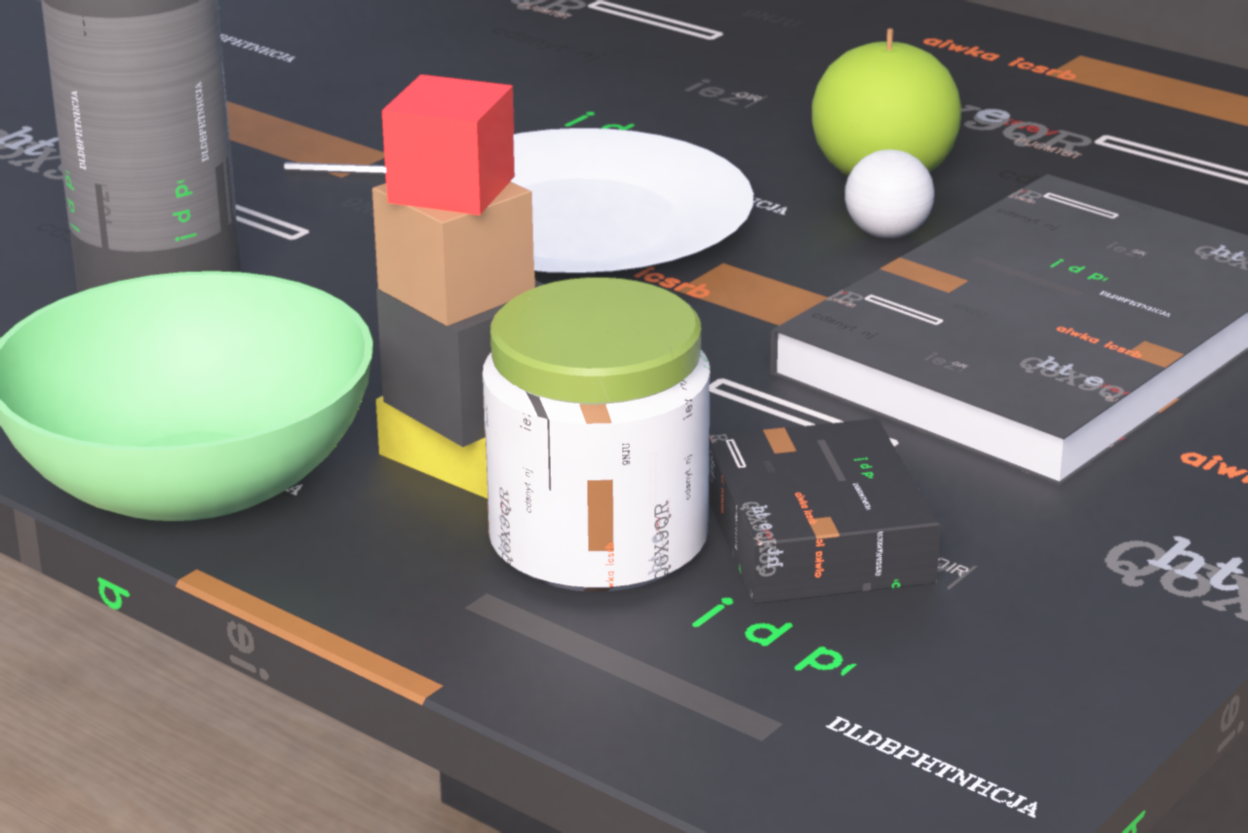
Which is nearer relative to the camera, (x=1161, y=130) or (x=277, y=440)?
(x=277, y=440)

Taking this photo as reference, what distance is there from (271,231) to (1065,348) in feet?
1.318

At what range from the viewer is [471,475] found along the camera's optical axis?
103.7cm

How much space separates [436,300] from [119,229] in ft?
0.702

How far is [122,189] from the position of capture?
113.5cm

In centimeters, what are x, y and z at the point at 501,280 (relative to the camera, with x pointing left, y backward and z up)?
(4.8, -101.0, 5.4)

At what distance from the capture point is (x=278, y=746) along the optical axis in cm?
234.1

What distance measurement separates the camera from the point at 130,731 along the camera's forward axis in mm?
2364

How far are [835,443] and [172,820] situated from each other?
136.3cm

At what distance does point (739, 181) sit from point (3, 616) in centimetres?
146.0

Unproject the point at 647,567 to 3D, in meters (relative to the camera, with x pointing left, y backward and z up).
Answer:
(-0.009, -0.968, -0.057)

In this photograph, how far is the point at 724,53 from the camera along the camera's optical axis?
4.818 feet

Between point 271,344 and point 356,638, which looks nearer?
point 356,638

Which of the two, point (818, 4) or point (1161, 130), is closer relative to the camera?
point (1161, 130)

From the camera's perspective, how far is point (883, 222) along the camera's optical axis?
1.228 m

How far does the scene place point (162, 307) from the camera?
1093 millimetres

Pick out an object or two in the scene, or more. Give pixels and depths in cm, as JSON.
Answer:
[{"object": "block", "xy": [448, 144], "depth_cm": 97.3}, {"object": "bowl", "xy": [183, 390], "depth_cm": 109.1}]

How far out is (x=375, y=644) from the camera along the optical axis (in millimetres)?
946
